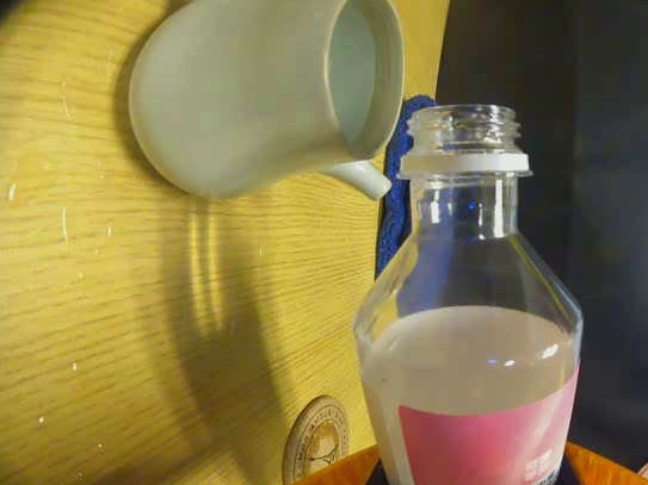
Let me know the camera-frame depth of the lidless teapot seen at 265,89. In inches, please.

3.5 in.

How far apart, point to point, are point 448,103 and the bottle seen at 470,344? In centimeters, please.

43.1 cm.

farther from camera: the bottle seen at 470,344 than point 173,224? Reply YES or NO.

NO.

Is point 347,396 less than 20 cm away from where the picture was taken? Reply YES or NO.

NO.

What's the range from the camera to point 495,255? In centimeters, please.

7.8 cm.

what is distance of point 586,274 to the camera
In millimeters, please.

348 mm.

